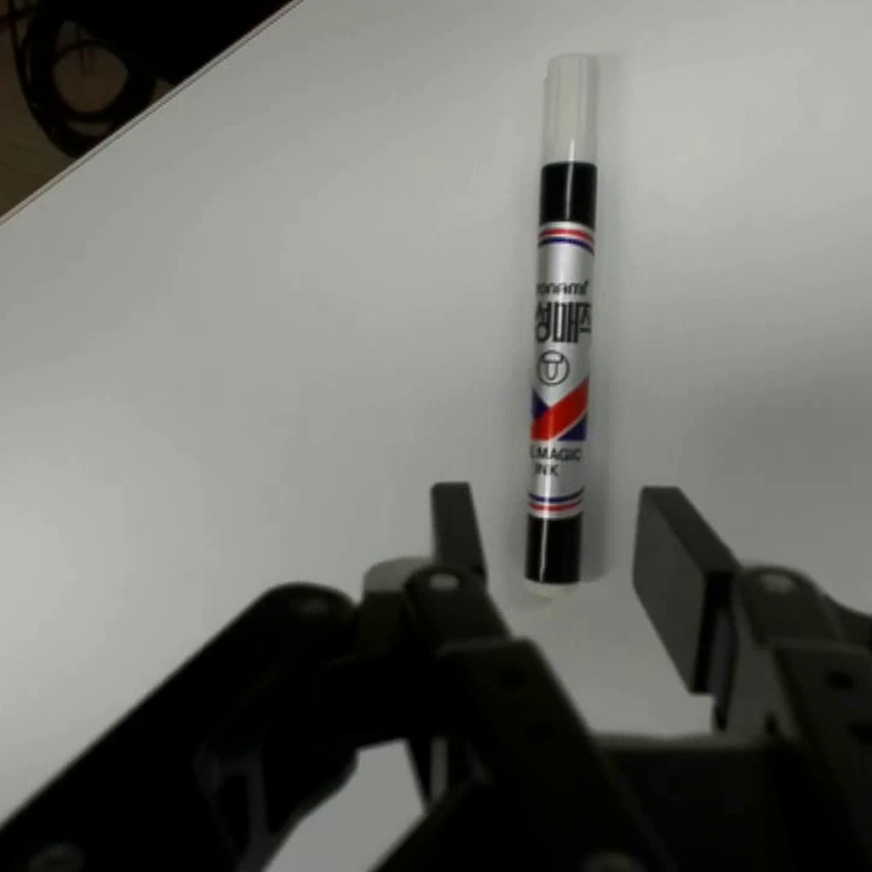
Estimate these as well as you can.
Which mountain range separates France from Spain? The Pyrenees
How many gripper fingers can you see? I can see two gripper fingers.
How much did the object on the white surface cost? I can't tell from the photo how much it cost.
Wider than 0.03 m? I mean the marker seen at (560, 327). no
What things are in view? I can see a marker on a white surface, my black gripper, and some dark cables in the corner.
